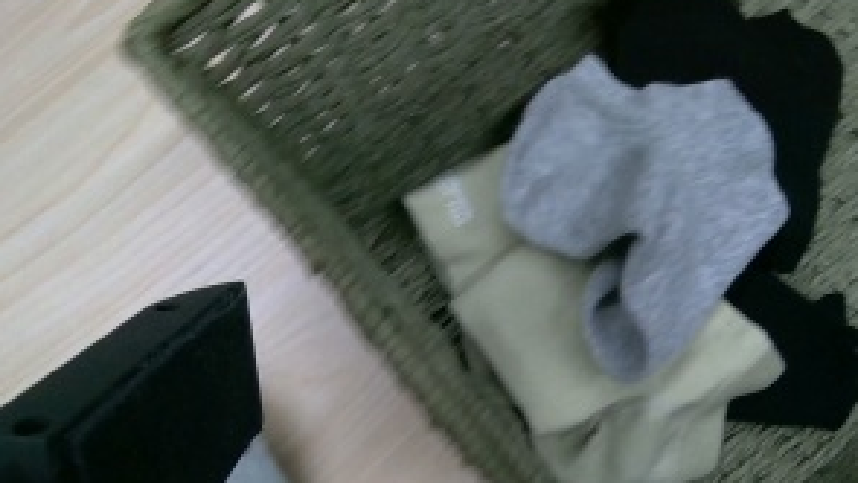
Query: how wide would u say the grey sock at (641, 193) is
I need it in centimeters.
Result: ~7.7 centimeters
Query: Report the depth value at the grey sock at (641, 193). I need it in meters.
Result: ~0.188 meters
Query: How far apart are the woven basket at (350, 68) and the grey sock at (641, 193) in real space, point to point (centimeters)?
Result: ~10.1 centimeters
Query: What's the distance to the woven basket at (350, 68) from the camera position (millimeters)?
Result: ~202 millimeters
